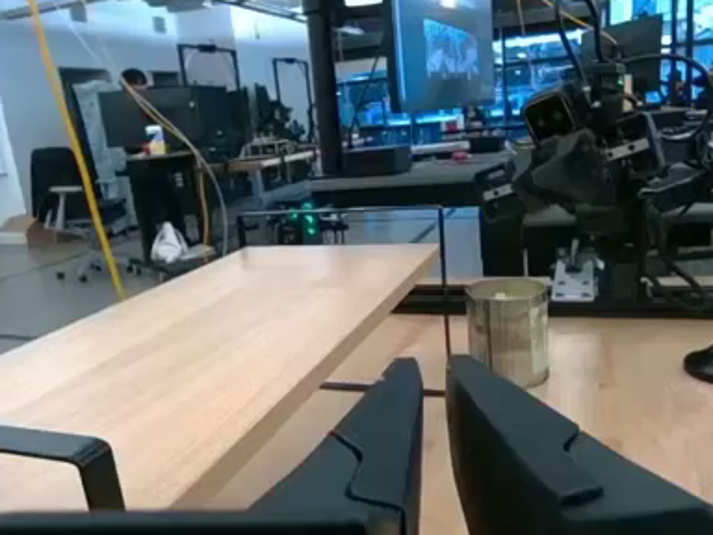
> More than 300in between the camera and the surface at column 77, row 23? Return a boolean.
False
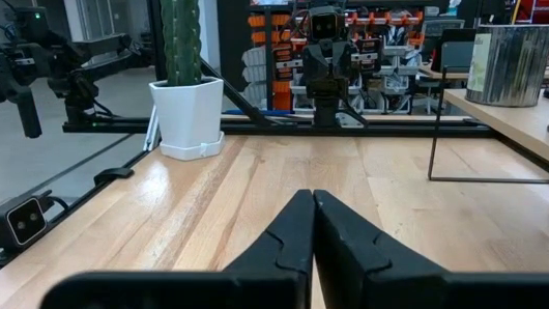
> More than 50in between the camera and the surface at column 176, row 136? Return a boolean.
False
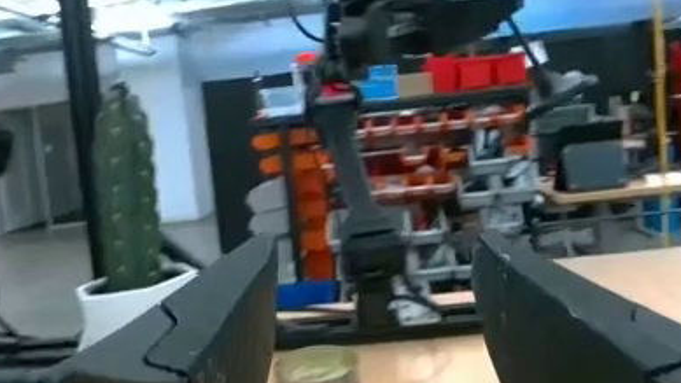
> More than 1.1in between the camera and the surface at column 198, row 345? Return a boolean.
True
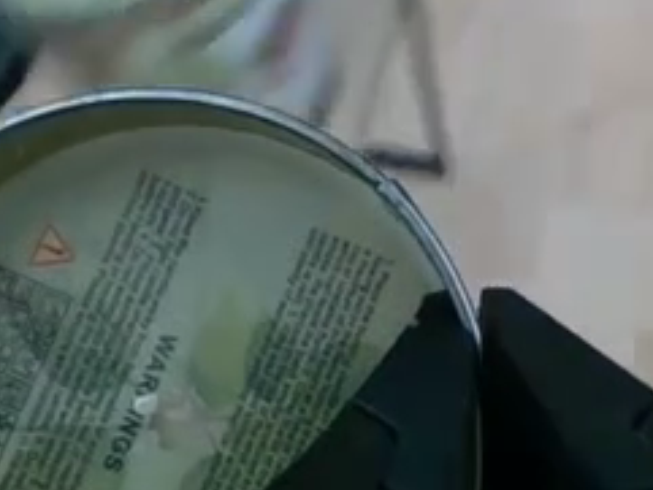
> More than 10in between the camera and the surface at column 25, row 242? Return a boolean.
False
